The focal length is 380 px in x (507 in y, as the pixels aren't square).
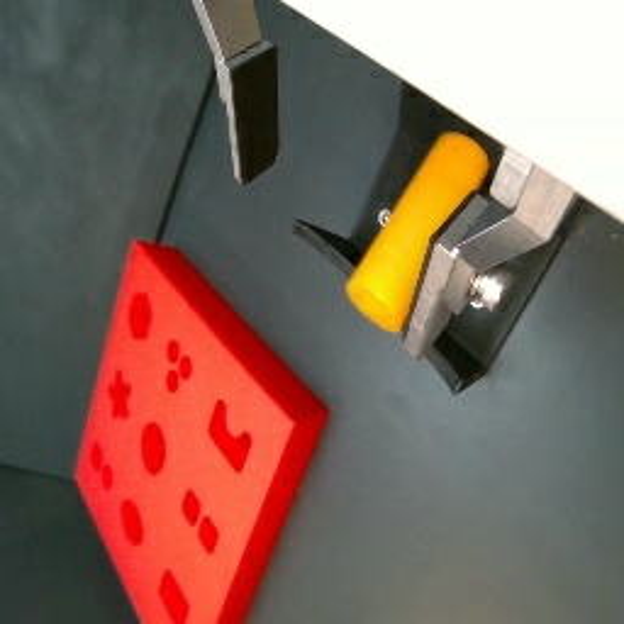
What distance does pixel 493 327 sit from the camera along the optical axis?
0.23m

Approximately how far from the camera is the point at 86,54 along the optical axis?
1.184 ft

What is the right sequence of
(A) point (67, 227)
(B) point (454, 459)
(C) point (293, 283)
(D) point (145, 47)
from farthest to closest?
(A) point (67, 227), (D) point (145, 47), (C) point (293, 283), (B) point (454, 459)

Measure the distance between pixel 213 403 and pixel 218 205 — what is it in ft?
0.51

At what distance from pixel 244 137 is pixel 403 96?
0.14m

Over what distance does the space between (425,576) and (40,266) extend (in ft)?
1.47

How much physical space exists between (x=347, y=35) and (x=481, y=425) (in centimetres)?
21.7

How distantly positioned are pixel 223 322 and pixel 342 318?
0.11 metres

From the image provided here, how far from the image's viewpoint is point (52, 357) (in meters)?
0.46

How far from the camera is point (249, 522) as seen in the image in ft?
0.94

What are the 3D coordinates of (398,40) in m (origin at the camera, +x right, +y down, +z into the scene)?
(0.019, -0.041, 0.076)

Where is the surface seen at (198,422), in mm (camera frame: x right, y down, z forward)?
(-89, 68, 321)

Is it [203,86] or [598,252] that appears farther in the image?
[203,86]

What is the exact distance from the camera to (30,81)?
1.188 feet

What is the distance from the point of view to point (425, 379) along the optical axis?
265 millimetres

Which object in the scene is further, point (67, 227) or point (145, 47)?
point (67, 227)

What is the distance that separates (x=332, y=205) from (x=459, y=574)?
0.22 m

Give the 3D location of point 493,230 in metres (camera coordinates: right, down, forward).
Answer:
(0.049, -0.016, 0.098)

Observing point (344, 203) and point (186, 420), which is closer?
point (344, 203)

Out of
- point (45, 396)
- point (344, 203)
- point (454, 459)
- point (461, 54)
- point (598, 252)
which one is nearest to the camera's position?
point (461, 54)

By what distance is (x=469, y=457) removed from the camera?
0.815 ft

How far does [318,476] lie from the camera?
12.33 inches

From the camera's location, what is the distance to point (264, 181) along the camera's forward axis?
0.35m
